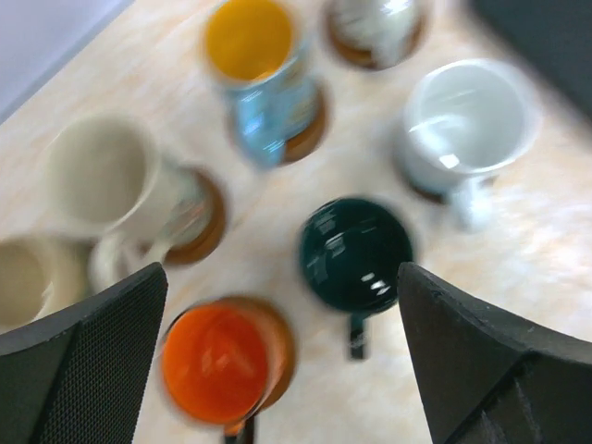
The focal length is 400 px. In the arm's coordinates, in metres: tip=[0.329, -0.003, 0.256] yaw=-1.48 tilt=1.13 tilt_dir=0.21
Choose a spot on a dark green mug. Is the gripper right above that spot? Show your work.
Dark green mug: at (354, 242)
Going straight down, the gripper lands at: (328, 296)
Error right in the picture ≈ 0.019 m
Error up in the picture ≈ 0.042 m
Picture right, in the arm's axes = (cos(yaw), sin(yaw)) = (cos(-1.48), sin(-1.48)) = (0.091, -0.996)
Picture up, in the arm's axes = (-sin(yaw), cos(yaw)) = (0.996, 0.091)
Move = error right × picture right + error up × picture up = 0.019 × (0.091, -0.996) + 0.042 × (0.996, 0.091) = (0.044, -0.015) m
Target = tip + move = (0.329, -0.003) + (0.044, -0.015) = (0.373, -0.018) m
Distance to move = √(0.044² + (-0.015)²) = 0.046 m
Lined up (within 0.02 m)? 0.046 ≥ 0.02, so no
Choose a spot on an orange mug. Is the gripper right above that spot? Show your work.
Orange mug: at (229, 349)
Going straight down, the gripper lands at: (328, 296)
Error right in the picture ≈ -0.102 m
Error up in the picture ≈ -0.042 m
Picture right, in the arm's axes = (cos(yaw), sin(yaw)) = (cos(-1.48), sin(-1.48)) = (0.091, -0.996)
Picture up, in the arm's axes = (-sin(yaw), cos(yaw)) = (0.996, 0.091)
Move = error right × picture right + error up × picture up = -0.102 × (0.091, -0.996) + (-0.042) × (0.996, 0.091) = (-0.051, 0.098) m
Target = tip + move = (0.329, -0.003) + (-0.051, 0.098) = (0.278, 0.095) m
Distance to move = √((-0.051)² + 0.098²) = 0.110 m
Lined up (within 0.02 m)? 0.110 ≥ 0.02, so no
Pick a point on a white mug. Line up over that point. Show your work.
White mug: at (472, 115)
Going straight down, the gripper lands at: (328, 296)
Error right in the picture ≈ 0.125 m
Error up in the picture ≈ 0.162 m
Picture right, in the arm's axes = (cos(yaw), sin(yaw)) = (cos(-1.48), sin(-1.48)) = (0.091, -0.996)
Picture up, in the arm's axes = (-sin(yaw), cos(yaw)) = (0.996, 0.091)
Move = error right × picture right + error up × picture up = 0.125 × (0.091, -0.996) + 0.162 × (0.996, 0.091) = (0.173, -0.110) m
Target = tip + move = (0.329, -0.003) + (0.173, -0.110) = (0.502, -0.113) m
Distance to move = √(0.173² + (-0.110)²) = 0.205 m
Lined up before moving (within 0.02 m)? 0.205 ≥ 0.02, so no
